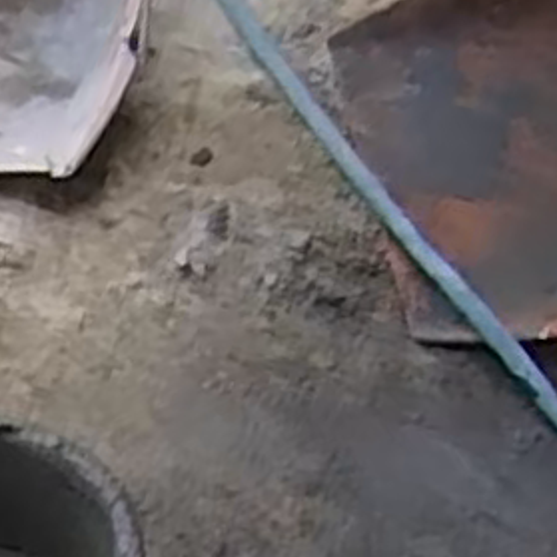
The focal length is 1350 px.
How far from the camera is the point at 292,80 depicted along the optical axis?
143.7cm

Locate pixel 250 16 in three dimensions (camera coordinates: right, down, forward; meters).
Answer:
(-0.030, -0.290, 1.512)

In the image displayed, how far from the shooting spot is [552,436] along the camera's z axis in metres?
1.20

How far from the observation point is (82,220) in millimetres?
1382

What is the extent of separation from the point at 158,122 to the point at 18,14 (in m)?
0.25

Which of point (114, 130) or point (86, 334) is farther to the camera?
point (114, 130)

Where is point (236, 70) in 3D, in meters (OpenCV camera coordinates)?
(-0.044, -0.224, 1.468)

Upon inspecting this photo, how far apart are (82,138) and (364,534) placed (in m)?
0.56

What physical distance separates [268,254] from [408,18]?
31.3 cm

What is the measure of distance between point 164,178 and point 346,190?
18.8 centimetres

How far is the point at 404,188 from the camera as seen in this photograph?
1.35 m

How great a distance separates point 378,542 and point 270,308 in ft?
0.85

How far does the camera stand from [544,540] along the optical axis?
1.14 metres

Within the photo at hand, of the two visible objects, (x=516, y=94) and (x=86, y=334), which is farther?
(x=516, y=94)

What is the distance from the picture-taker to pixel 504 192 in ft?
4.43

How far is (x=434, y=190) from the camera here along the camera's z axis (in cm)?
134.9

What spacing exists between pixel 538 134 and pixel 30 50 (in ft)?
1.89

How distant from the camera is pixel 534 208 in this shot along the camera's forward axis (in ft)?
4.40

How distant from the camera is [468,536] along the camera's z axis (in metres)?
1.13

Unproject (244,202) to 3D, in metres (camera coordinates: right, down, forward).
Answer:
(-0.033, -0.075, 1.352)
